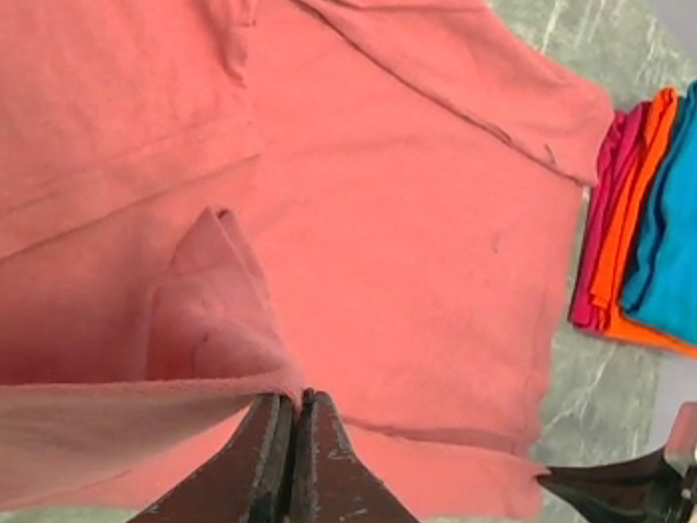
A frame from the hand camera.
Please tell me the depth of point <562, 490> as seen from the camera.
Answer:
Depth: 0.573 metres.
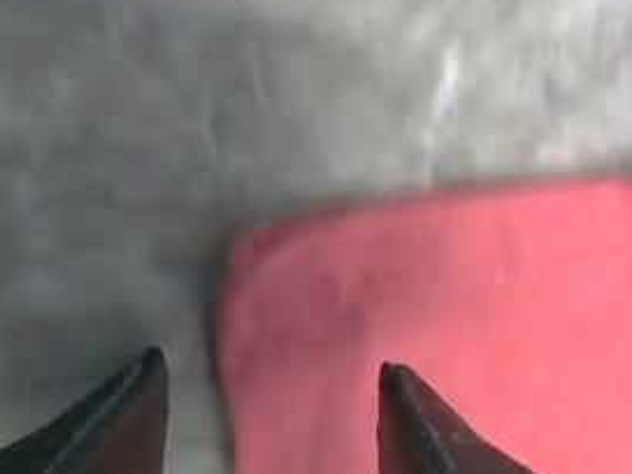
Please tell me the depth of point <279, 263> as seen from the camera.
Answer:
Depth: 0.152 metres.
